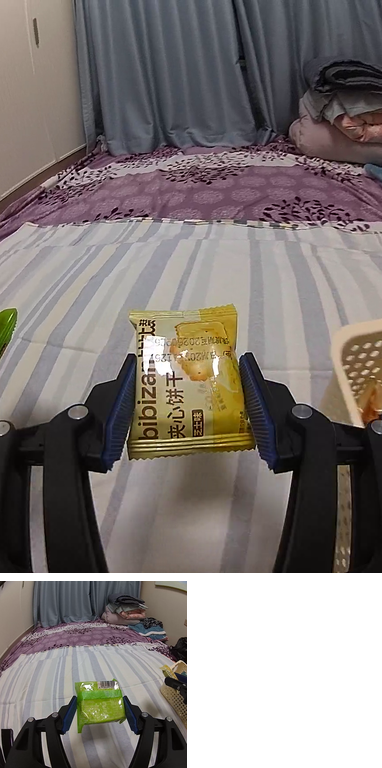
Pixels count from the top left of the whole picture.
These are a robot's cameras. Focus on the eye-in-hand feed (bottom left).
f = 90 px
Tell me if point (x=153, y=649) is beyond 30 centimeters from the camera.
yes
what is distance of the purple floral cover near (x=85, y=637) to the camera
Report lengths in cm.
77.8 centimeters
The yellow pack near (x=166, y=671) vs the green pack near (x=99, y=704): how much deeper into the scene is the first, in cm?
4.5 centimeters
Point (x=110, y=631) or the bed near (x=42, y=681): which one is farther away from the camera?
point (x=110, y=631)
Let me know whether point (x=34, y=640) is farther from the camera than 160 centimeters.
no
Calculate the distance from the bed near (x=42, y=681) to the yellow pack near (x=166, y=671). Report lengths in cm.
39.4 centimeters
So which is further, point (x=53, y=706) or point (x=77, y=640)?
point (x=77, y=640)
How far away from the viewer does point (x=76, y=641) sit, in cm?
70.7 centimeters
